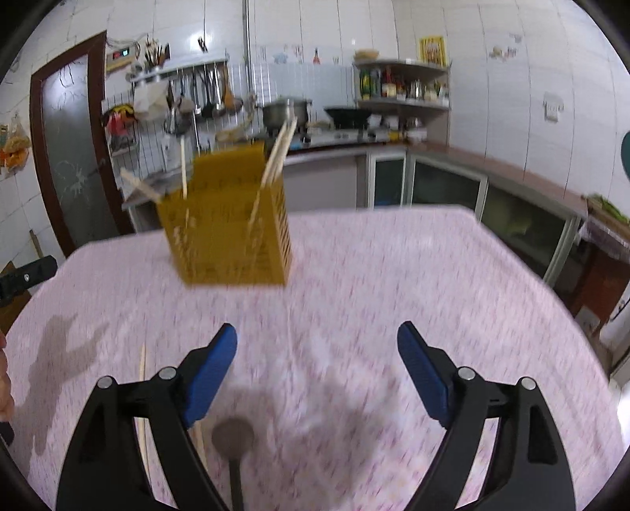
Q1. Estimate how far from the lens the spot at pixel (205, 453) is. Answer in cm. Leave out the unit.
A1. 13.0

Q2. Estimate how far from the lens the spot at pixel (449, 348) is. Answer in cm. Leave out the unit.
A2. 20.0

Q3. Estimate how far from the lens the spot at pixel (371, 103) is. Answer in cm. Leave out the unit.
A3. 158.2

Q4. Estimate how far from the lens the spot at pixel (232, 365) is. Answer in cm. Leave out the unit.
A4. 20.7

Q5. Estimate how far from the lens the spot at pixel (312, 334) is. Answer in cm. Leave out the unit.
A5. 23.6

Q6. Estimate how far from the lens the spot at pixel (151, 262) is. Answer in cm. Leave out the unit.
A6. 36.5

